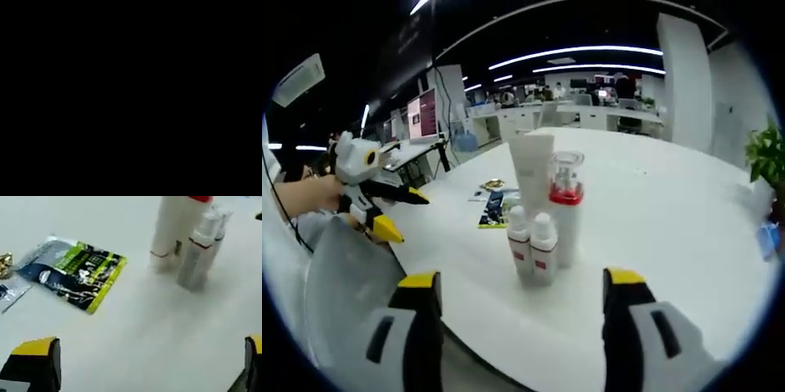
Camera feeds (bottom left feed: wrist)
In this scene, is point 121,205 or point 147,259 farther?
point 121,205

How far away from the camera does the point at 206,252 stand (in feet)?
0.766

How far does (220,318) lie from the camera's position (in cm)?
25.8

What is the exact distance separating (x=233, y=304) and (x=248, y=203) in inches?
22.21

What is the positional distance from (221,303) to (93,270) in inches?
7.95

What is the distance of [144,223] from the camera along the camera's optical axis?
40.0 cm

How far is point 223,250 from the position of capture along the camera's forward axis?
14.36 inches

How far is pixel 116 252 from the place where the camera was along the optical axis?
32.9 cm

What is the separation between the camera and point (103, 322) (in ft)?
0.793

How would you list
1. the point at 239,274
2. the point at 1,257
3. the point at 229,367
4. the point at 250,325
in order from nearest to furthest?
1. the point at 229,367
2. the point at 250,325
3. the point at 1,257
4. the point at 239,274

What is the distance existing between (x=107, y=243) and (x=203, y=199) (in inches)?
7.18

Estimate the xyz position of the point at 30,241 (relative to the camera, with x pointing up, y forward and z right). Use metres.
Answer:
(0.089, 0.323, -0.189)

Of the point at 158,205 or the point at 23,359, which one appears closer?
the point at 23,359

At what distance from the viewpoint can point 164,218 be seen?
236 millimetres

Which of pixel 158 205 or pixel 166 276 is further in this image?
pixel 158 205

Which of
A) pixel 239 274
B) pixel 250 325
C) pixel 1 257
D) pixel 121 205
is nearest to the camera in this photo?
pixel 250 325

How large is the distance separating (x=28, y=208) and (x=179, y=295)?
15.87 inches

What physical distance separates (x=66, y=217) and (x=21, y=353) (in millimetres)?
365

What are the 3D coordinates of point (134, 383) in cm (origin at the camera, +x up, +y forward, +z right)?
(-9.7, 19.6, 0.2)

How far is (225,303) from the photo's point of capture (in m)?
0.276

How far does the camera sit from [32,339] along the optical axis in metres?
0.212

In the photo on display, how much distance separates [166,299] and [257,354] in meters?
0.192

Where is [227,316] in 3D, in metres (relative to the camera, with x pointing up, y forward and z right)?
(-0.038, 0.261, 0.138)
